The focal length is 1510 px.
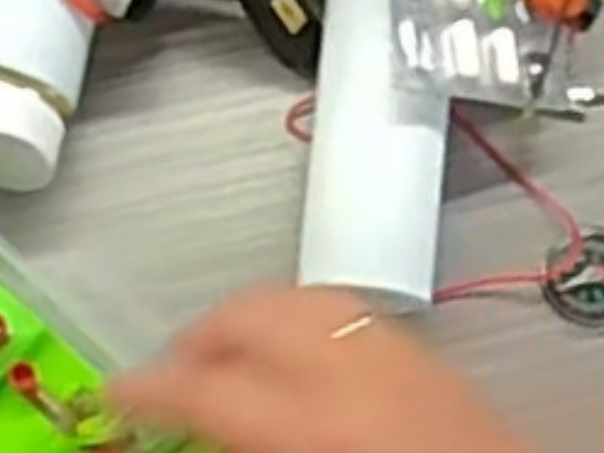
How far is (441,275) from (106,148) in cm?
12.9

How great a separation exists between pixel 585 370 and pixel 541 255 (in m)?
0.043

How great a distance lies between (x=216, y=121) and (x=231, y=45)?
34 millimetres

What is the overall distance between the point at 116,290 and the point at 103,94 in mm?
103

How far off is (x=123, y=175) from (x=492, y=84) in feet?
0.437

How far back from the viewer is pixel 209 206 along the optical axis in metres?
0.530

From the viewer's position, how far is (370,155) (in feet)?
1.693

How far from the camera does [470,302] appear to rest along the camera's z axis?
540 mm

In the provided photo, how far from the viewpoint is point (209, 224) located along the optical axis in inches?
20.61

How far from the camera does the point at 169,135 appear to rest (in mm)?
555

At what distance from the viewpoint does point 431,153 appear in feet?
1.705

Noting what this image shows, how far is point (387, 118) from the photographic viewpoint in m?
0.517

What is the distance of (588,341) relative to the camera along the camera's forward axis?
1.781ft

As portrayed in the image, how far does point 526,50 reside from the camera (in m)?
0.531

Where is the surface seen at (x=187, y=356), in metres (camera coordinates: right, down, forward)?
(-0.030, 0.034, 0.399)

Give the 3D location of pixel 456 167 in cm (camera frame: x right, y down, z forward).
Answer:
(5.5, -2.1, 55.1)

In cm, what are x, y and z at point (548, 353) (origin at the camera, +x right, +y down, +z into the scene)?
(8.6, 4.5, 53.9)

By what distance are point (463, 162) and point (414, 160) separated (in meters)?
0.040
